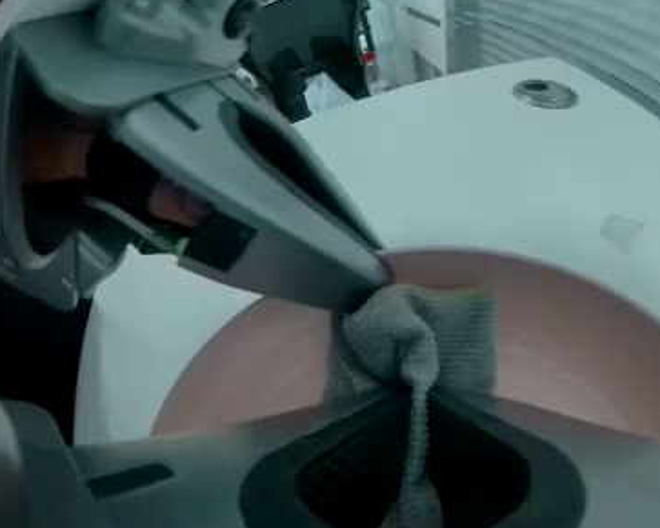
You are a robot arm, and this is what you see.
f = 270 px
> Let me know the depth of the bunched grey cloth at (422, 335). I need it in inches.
4.2
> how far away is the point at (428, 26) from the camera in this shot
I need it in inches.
18.6
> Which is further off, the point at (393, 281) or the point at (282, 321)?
point at (282, 321)
